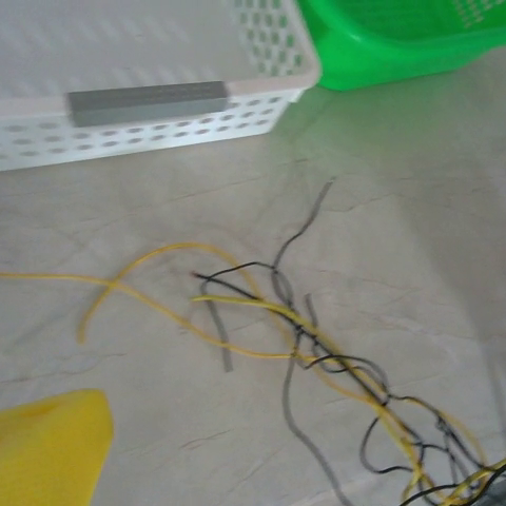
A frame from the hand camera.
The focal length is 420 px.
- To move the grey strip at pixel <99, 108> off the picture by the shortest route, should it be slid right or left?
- left
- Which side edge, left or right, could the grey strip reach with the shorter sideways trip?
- left
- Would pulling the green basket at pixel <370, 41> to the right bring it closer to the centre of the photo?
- no
